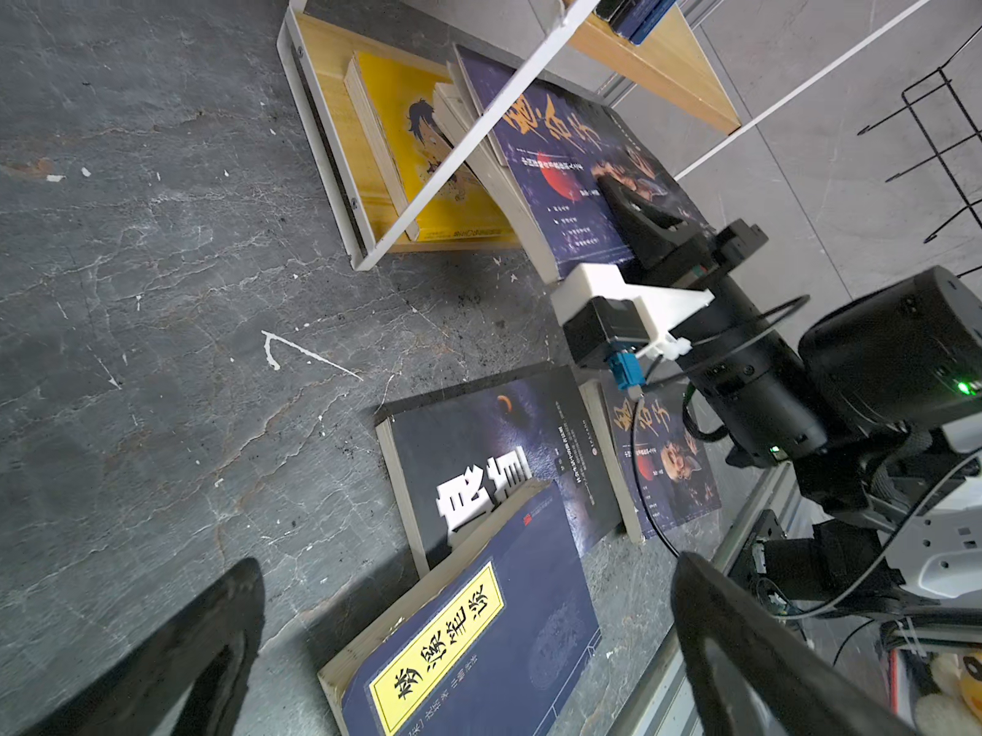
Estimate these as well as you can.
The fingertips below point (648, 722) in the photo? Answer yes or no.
No

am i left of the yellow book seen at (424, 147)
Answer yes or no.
No

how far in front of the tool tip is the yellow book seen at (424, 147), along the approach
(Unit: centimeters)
30.5

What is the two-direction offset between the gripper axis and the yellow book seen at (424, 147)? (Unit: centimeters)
left 3.6; up 7.6

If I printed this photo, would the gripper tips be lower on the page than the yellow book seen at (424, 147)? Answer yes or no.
Yes

